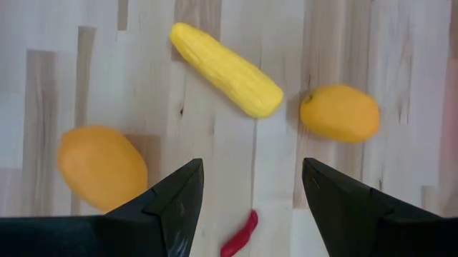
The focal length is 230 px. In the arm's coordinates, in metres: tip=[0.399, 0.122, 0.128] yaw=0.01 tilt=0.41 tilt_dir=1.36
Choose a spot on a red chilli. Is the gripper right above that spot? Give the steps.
Red chilli: pixel (242, 233)
Spot straight below the gripper: (231, 152)
Gap right in the image ≈ 0.011 m
Gap up in the image ≈ -0.082 m
Image right, in the arm's axes = (cos(yaw), sin(yaw)) = (cos(0.01), sin(0.01)) = (1.000, 0.010)
Image up, in the arm's axes = (-sin(yaw), cos(yaw)) = (-0.010, 1.000)
Move = gap right · image right + gap up · image up = 0.011 · (1.000, 0.010) + (-0.082) · (-0.010, 1.000) = (0.012, -0.082) m
Target = tip + move = (0.399, 0.122) + (0.012, -0.082) = (0.411, 0.040) m
Distance to move = √(0.012² + (-0.082)²) = 0.083 m
Lined up (within 0.02 m)? 0.083 ≥ 0.02, so no
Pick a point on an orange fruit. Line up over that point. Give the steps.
Orange fruit: pixel (102, 165)
Spot straight below the gripper: (231, 152)
Gap right in the image ≈ -0.102 m
Gap up in the image ≈ -0.007 m
Image right, in the arm's axes = (cos(yaw), sin(yaw)) = (cos(0.01), sin(0.01)) = (1.000, 0.010)
Image up, in the arm's axes = (-sin(yaw), cos(yaw)) = (-0.010, 1.000)
Move = gap right · image right + gap up · image up = -0.102 · (1.000, 0.010) + (-0.007) · (-0.010, 1.000) = (-0.102, -0.008) m
Target = tip + move = (0.399, 0.122) + (-0.102, -0.008) = (0.297, 0.114) m
Distance to move = √((-0.102)² + (-0.008)²) = 0.102 m
Lined up before the move (within 0.02 m)? 0.102 ≥ 0.02, so no
